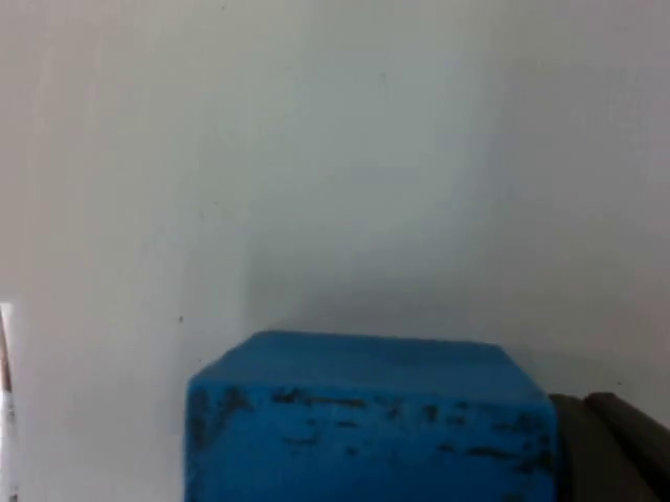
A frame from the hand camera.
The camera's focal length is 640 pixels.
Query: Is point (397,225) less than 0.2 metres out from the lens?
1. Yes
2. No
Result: 1.
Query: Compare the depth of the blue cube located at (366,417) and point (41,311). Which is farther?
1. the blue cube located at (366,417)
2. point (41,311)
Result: 2.
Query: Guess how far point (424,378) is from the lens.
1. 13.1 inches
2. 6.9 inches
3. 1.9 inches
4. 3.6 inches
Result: 4.
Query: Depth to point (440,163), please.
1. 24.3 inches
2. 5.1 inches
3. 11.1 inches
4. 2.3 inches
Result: 2.
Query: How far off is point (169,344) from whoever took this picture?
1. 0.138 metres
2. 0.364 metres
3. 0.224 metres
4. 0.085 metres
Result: 1.
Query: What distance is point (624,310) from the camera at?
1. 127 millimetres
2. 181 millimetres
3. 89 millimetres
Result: 1.
